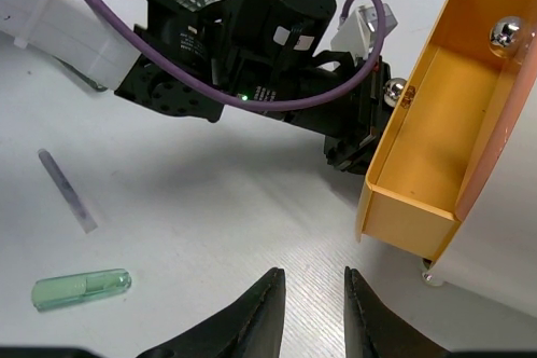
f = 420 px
Query: Need the green tube at <55, 292>'s length.
1: 1.7 in
2: 3.5 in
3: 0.8 in
4: 0.4 in
Result: 2: 3.5 in
Query: Tell me how wide the green tube at <55, 292> is.
1: 5.3 in
2: 3.0 in
3: 1.7 in
4: 1.0 in
Result: 4: 1.0 in
Query: What depth does the camera see the green tube at <55, 292> at?
1: 55.6 in
2: 15.1 in
3: 106.9 in
4: 29.0 in
Result: 2: 15.1 in
